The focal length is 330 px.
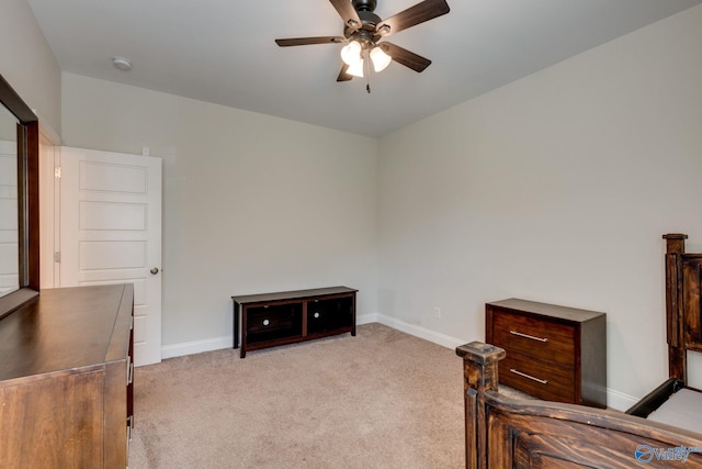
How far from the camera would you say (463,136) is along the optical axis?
3539 mm

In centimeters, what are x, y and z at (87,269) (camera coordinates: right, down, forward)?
(-233, 31, 295)

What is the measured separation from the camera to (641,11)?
2.09 meters

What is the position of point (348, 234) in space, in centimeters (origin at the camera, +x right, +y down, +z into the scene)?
(-4, 0, 458)

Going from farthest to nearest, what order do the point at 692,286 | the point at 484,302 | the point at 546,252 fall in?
1. the point at 484,302
2. the point at 546,252
3. the point at 692,286

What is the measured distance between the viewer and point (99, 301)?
175cm

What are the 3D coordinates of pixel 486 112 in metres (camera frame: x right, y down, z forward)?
(1.34, -1.21, 3.30)

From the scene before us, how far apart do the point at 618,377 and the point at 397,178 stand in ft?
9.86

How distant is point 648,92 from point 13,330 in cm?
363

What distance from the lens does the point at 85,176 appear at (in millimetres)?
2924

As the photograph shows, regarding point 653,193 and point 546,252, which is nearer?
point 653,193

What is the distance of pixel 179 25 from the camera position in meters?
2.26

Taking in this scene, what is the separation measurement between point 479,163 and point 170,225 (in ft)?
10.5

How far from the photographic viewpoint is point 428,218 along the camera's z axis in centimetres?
396

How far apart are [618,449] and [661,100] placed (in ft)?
8.22

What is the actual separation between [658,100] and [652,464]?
252 cm

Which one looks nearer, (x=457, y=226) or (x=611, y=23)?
(x=611, y=23)

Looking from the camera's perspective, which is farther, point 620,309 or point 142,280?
point 142,280

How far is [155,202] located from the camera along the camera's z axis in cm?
320

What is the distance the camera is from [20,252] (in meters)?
1.80

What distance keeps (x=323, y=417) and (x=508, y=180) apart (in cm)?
256

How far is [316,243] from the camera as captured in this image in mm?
4305

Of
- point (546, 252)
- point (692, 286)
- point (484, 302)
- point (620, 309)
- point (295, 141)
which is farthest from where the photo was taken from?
point (295, 141)
